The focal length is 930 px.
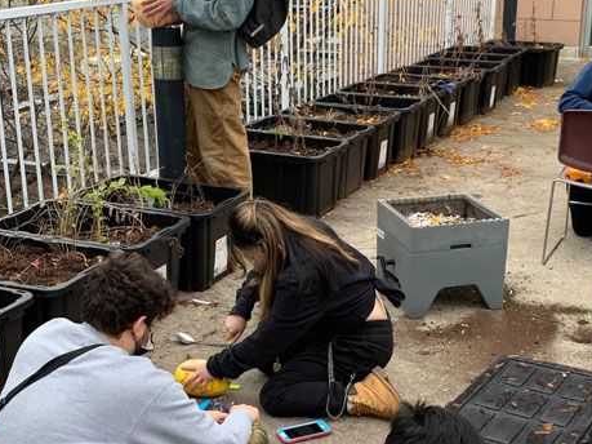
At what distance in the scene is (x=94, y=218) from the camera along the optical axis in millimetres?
5150

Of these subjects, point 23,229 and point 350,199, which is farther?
point 350,199

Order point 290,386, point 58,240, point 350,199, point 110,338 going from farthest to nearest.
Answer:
1. point 350,199
2. point 58,240
3. point 290,386
4. point 110,338

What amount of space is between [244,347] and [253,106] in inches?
163

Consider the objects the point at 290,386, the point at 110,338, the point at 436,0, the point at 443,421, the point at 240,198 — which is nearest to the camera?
the point at 443,421

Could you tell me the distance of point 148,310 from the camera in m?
2.90

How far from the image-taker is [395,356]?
4565mm

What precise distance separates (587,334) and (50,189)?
482 cm

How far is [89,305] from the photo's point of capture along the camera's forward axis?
9.51ft

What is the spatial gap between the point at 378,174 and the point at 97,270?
193 inches

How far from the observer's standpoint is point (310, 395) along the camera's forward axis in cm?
394

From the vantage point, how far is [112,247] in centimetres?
475

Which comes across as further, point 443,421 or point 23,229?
point 23,229

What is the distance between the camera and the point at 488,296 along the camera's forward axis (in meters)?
5.05

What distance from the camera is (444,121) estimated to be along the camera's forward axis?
9.03 meters

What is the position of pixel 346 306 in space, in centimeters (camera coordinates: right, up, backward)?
(21, -35, -391)

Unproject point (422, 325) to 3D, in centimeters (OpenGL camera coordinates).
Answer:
(67, -55, -490)

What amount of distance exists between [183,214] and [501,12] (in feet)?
30.7

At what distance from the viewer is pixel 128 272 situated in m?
2.90

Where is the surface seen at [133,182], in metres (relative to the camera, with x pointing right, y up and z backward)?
(-0.98, 0.24, -5.70)

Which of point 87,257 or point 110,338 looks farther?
point 87,257

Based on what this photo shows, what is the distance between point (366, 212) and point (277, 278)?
3.11 meters

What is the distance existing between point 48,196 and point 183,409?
5.23 m
